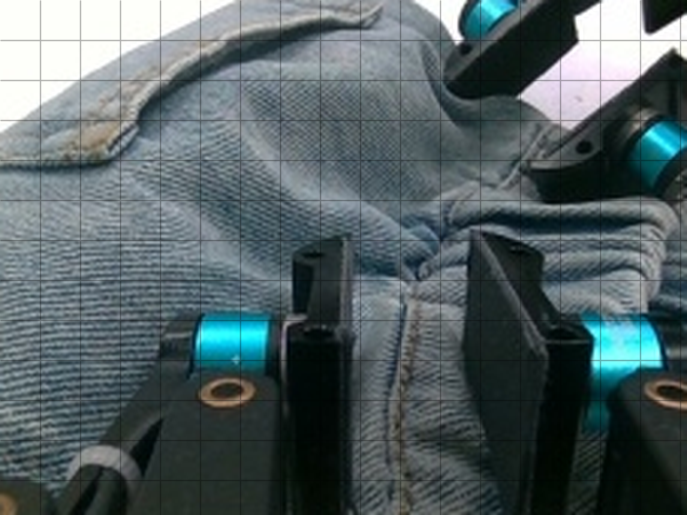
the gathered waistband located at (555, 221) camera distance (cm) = 12.7
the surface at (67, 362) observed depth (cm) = 8.6
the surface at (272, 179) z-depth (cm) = 11.6
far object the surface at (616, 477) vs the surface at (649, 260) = surface at (649, 260)
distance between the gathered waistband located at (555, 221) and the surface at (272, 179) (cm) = 5.5
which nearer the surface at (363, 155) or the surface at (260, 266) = surface at (260, 266)
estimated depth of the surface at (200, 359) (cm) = 8.4
